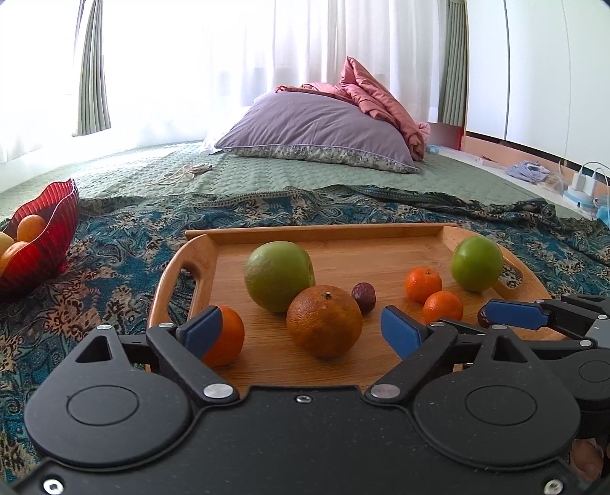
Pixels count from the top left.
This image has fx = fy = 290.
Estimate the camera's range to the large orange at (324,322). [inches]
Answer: ~6.9 inches
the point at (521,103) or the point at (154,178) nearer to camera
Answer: the point at (154,178)
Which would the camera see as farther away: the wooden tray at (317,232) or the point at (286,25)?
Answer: the point at (286,25)
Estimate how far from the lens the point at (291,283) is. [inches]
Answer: ~8.5 inches
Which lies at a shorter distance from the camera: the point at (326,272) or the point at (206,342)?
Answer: the point at (206,342)
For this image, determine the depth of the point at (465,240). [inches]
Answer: ~10.3 inches
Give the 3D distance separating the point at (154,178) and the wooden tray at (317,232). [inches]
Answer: ~23.7 inches
